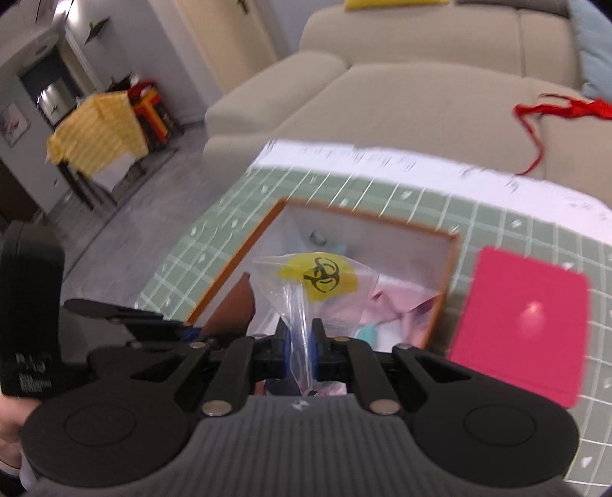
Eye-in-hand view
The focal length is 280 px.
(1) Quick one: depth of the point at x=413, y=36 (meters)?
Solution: Roughly 0.792 m.
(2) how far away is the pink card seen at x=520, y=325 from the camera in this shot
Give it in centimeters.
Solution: Roughly 16.4 cm.
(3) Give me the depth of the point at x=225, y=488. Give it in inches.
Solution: Roughly 1.3 in.
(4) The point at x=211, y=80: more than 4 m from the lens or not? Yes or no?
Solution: No.
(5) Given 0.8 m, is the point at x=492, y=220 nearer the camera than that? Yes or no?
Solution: Yes.
